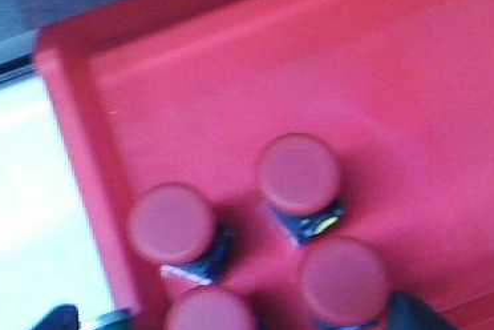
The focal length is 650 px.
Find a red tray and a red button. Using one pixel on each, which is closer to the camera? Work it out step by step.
Red tray: pixel (470, 59), depth ≈ 37.3 cm
Red button: pixel (173, 220), depth ≈ 28.5 cm
Comparison: 28.5 < 37.3
Answer: red button
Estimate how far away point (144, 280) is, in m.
0.34
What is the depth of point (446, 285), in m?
0.34
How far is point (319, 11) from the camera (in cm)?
39.2
